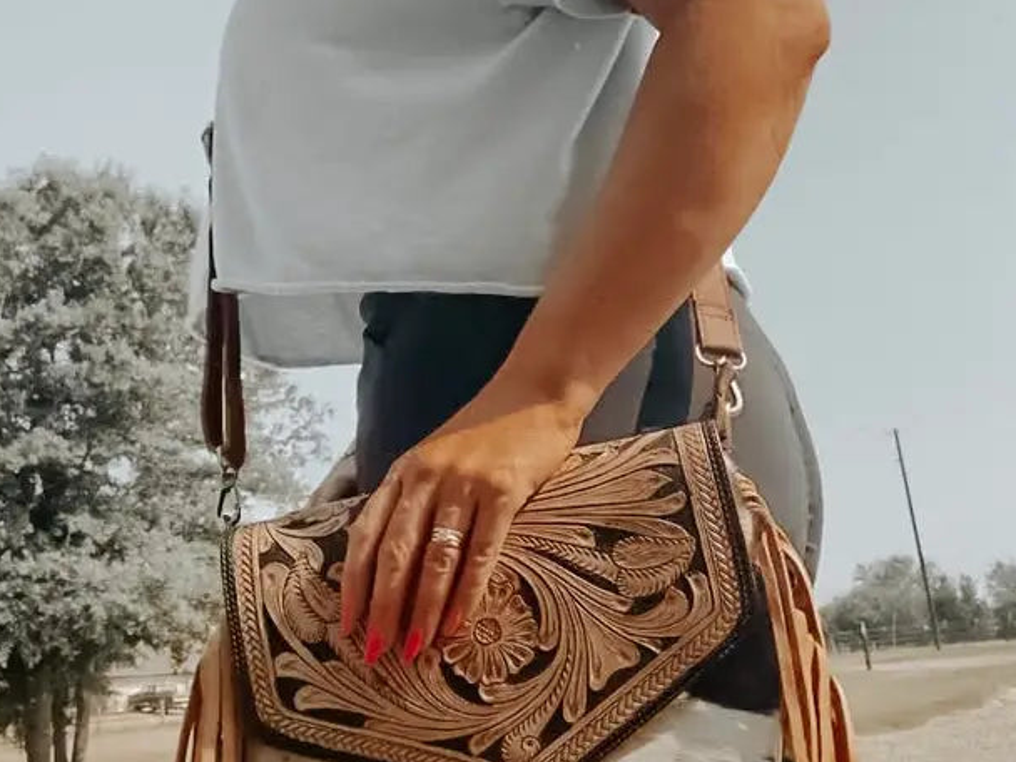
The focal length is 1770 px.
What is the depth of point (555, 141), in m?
0.989
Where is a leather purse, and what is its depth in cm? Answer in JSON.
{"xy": [518, 759], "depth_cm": 89.2}
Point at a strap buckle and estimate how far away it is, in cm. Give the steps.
Position in the image: (724, 388)
Opposite edges: (719, 353), (727, 443)
Size in the image = √((727 − 719)² + (443 − 353)²) = 90 px
Actual size ≈ 5.1 cm
Distance from the camera = focal length × actual size / size in the image = 1770 × 5.1 / 90 = 100.3 cm
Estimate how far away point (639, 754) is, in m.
0.888
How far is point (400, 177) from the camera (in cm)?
100.3
